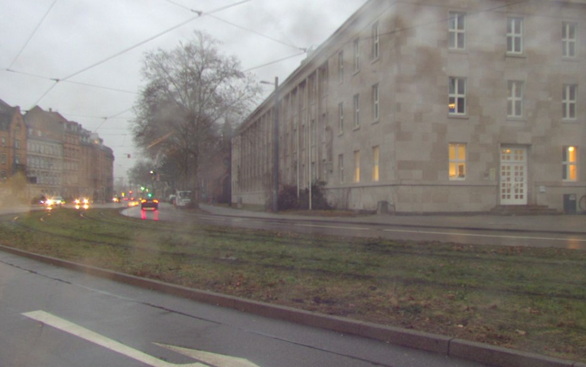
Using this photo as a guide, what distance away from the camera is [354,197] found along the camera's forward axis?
35230 mm

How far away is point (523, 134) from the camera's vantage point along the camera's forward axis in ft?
101

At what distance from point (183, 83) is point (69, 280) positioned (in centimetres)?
5280

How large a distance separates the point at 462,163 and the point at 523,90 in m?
5.65

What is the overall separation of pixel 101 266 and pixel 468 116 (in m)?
24.2

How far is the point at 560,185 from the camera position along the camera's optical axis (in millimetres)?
31162

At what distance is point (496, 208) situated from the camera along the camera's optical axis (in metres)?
30.1

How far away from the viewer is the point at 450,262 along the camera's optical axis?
11.3 metres

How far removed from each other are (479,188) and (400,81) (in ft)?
23.5

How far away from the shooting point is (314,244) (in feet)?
51.6

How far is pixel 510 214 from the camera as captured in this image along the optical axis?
28.7 metres

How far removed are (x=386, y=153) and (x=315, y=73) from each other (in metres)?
16.6

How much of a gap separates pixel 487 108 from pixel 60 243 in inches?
915

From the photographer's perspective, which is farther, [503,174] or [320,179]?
[320,179]

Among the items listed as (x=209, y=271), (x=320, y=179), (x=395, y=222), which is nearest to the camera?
(x=209, y=271)

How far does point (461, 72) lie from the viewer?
1182 inches

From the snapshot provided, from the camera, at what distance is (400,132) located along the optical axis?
29075 millimetres

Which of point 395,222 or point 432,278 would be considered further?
point 395,222

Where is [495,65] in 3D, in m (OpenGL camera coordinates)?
(11.25, 6.31, -30.42)

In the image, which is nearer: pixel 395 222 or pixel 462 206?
pixel 395 222

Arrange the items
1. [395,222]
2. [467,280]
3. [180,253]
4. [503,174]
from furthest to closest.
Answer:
[503,174] > [395,222] > [180,253] > [467,280]

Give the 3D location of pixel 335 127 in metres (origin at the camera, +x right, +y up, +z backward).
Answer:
(3.06, 3.87, -39.40)

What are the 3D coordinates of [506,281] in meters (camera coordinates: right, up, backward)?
(3.32, -1.48, -8.51)
